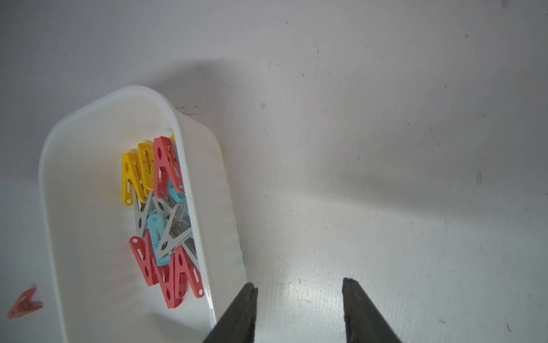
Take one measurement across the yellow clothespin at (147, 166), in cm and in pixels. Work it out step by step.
Real size ≈ 5.1 cm
Edges: (144, 142), (150, 190)
Size in pixels = √((150 - 144)² + (190 - 142)²) = 48 px
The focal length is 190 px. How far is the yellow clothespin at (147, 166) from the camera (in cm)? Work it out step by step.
Depth = focal length · real size / size in pixels = 190 · 5.1 / 48 = 20.2 cm
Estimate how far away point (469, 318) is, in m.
0.14
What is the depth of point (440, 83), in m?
0.14
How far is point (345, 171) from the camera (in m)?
0.16
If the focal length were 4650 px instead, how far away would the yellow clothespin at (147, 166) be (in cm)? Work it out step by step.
Depth = focal length · real size / size in pixels = 4650 · 5.1 / 48 = 494.1 cm
